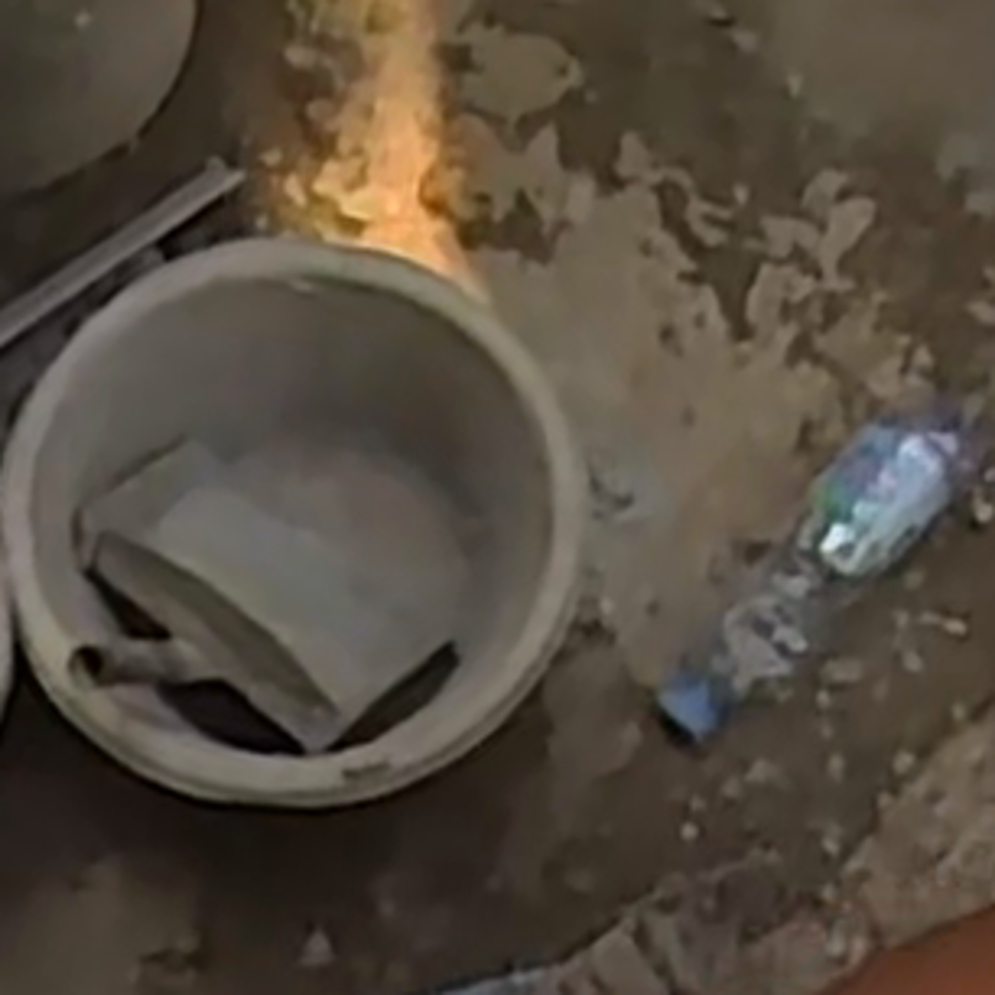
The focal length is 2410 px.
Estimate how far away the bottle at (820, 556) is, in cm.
140.1
